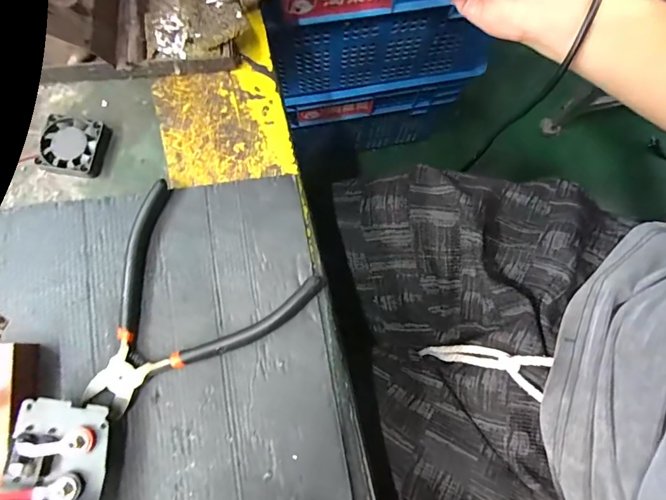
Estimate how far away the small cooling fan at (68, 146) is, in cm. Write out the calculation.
Edges: (40, 139), (105, 153)
True size parallel to the image plane ≈ 4.7 cm
Apparent size = √((105 − 40)² + (153 − 139)²) = 66 px
Focal length ≈ 430 px
Depth = focal length × true size / apparent size = 430 × 4.7 / 66 = 30.6 cm
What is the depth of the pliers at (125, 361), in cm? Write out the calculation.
Edges: (81, 404), (323, 280)
True size parallel to the image plane ≈ 17.6 cm
Apparent size = √((323 − 81)² + (404 − 280)²) = 272 px
Depth = focal length × true size / apparent size = 430 × 17.6 / 272 = 27.8 cm
